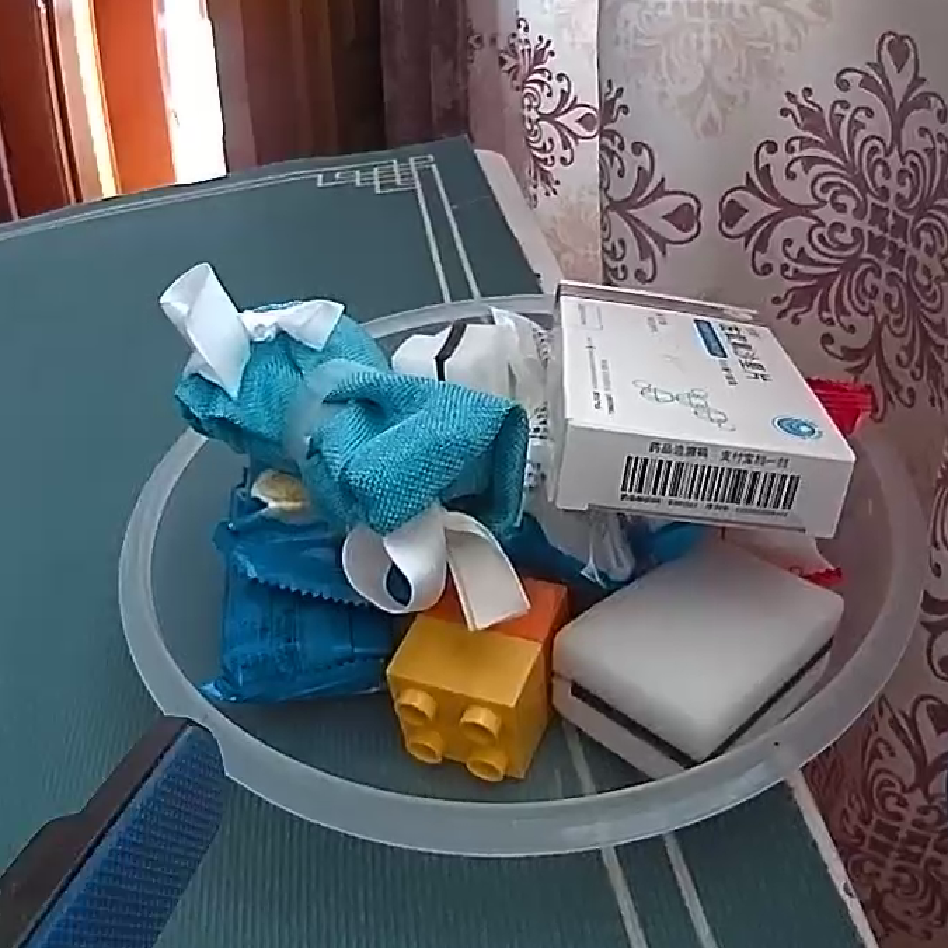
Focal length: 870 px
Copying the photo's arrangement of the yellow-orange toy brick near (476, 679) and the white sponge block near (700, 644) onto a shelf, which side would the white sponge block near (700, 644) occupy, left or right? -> right
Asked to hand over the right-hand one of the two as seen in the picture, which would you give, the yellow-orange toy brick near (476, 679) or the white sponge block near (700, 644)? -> the white sponge block
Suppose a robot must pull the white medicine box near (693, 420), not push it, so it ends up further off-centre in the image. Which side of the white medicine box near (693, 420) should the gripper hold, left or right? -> right
